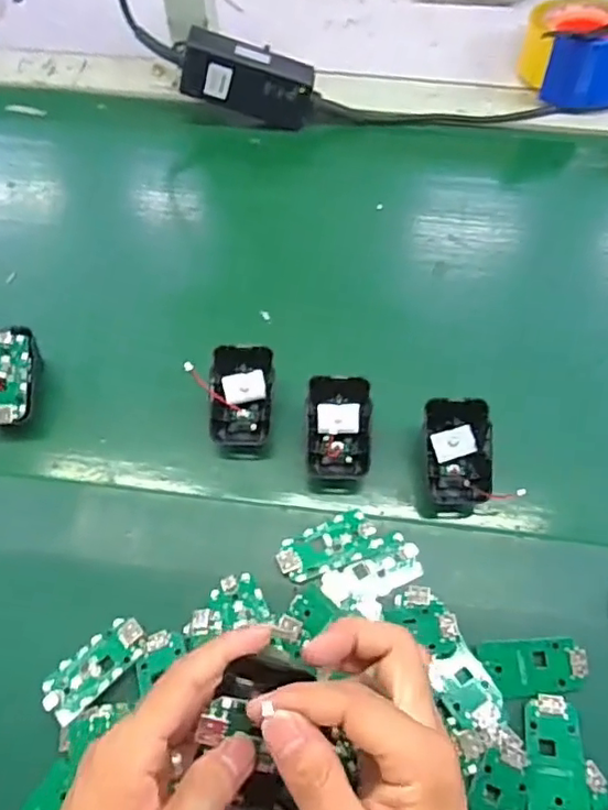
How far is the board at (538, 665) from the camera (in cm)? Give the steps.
Edge pixels: (485, 668), (588, 659)
Physical size ≈ 6.1 cm
Size in the image = √((588 - 485)² + (668 - 659)²) = 103 px
Focal length ≈ 630 px
Depth = focal length · physical size / size in the image = 630 · 6.1 / 103 = 37.3 cm
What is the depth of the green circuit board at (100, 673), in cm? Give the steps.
Edge pixels: (45, 711), (139, 624)
Physical size ≈ 7.5 cm
Size in the image = √((139 - 45)² + (711 - 624)²) = 128 px
Depth = focal length · physical size / size in the image = 630 · 7.5 / 128 = 36.9 cm
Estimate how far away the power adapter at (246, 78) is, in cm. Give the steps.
Edge pixels: (184, 55), (311, 106)
Physical size ≈ 12.4 cm
Size in the image = √((311 - 184)² + (106 - 55)²) = 137 px
Depth = focal length · physical size / size in the image = 630 · 12.4 / 137 = 57.0 cm
